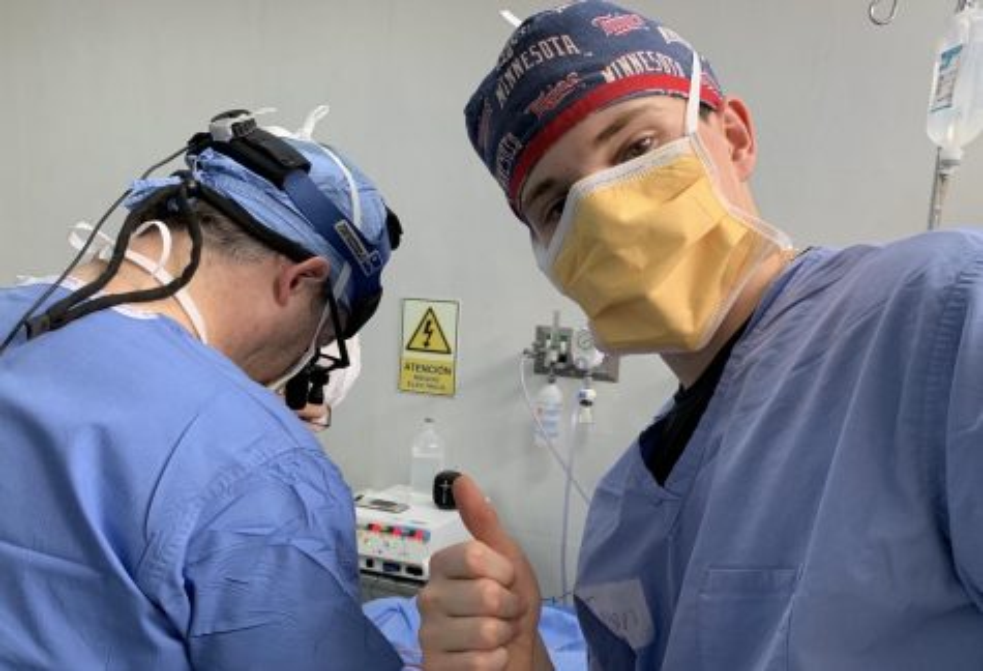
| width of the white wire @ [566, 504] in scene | 0.7 cm |
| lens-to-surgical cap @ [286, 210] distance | 114.0 cm |
